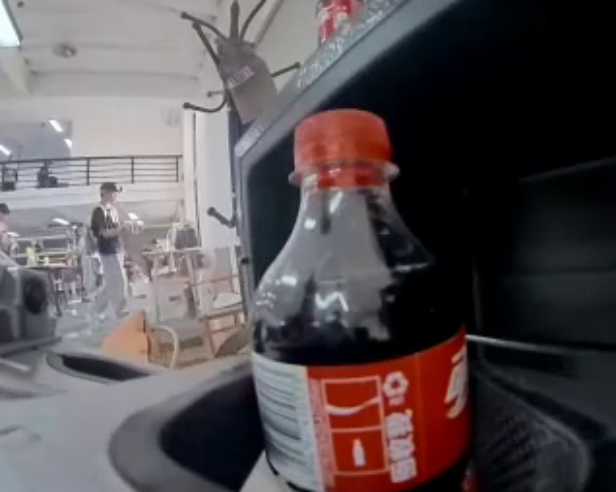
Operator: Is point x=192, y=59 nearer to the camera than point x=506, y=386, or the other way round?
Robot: Point x=506, y=386.
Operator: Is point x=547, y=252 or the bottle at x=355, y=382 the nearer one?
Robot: The bottle at x=355, y=382.
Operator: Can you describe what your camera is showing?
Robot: A cola bottle with a red cap and red label stands close to the camera beside a dark compartment, with a coat rack, chairs and a person in a cap in the bright room behind.
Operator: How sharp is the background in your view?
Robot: Somewhat blurry and grainy.
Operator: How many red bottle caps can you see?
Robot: Just one.
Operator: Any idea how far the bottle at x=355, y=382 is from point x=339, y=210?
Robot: 4.1 cm.
